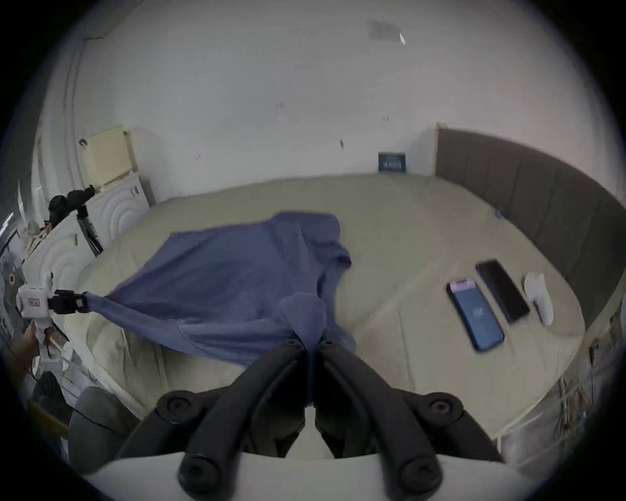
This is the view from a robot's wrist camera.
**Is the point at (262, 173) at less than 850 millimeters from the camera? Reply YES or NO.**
NO

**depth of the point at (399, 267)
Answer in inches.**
13.9 inches

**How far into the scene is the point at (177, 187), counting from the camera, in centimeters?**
115.8 centimeters

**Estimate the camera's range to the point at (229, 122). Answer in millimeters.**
894 millimeters

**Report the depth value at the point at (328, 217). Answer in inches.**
20.4 inches

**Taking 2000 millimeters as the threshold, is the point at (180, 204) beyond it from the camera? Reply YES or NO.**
NO

